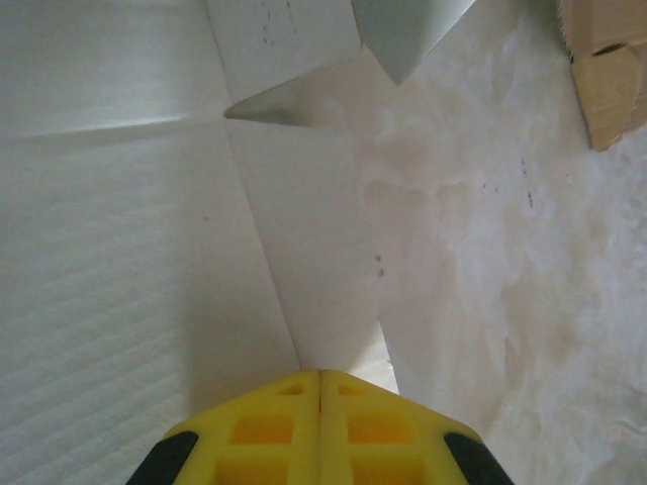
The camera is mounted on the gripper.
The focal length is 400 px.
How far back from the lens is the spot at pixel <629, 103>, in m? 0.182 m
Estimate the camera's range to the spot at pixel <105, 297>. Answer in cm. 7.5 cm
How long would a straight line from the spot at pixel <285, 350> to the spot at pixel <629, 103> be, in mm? 197 mm
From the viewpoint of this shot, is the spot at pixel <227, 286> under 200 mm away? Yes
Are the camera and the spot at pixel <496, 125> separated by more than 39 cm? No
